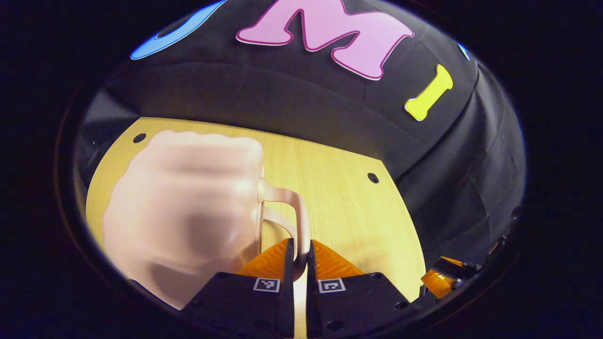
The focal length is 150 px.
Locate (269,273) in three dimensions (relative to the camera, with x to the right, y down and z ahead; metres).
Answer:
(-0.020, 0.075, 0.076)

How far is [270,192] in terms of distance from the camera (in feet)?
0.563

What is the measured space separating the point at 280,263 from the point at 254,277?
29 mm

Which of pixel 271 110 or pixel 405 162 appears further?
pixel 405 162

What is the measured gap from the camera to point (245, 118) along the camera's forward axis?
0.392 meters

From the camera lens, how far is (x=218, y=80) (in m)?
0.259

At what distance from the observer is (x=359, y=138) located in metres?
0.501

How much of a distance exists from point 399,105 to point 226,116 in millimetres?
526

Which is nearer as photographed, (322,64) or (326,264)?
(326,264)

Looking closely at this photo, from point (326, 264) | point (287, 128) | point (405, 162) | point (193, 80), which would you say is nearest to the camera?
point (326, 264)

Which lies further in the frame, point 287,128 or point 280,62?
point 287,128

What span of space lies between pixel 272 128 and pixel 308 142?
134 millimetres

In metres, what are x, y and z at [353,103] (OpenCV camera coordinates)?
(0.145, -0.218, 0.361)

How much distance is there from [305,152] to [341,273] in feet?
1.394

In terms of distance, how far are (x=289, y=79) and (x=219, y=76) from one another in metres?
0.174

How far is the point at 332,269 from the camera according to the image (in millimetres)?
81

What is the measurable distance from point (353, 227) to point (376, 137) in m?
0.364

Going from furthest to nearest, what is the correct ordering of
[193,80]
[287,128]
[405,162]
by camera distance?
[405,162], [287,128], [193,80]

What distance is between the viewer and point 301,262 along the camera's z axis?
0.106m

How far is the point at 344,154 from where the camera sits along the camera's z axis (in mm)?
554

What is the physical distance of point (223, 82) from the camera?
0.268m

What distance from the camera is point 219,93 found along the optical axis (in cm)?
29.6

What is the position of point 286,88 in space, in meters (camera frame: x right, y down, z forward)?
(-0.036, -0.235, 0.316)
